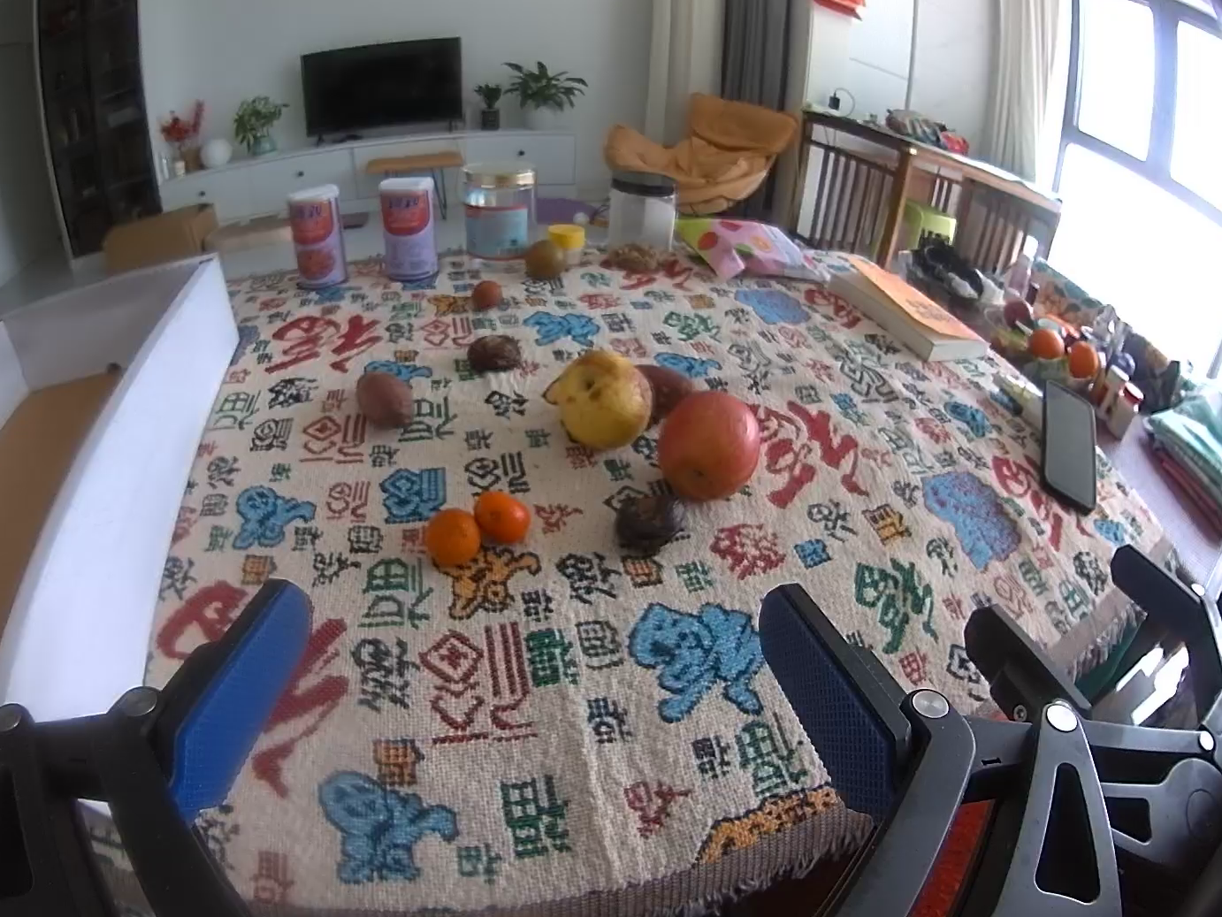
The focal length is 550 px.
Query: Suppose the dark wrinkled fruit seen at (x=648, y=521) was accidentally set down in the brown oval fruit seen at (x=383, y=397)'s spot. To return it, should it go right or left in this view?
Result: Right
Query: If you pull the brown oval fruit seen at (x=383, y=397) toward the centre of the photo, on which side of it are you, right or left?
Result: Right
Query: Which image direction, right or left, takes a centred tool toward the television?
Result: Left
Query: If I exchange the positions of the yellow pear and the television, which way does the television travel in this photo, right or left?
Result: Right
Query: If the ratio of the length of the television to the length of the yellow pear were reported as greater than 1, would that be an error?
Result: No
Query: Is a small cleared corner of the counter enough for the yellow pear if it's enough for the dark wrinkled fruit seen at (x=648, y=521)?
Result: No
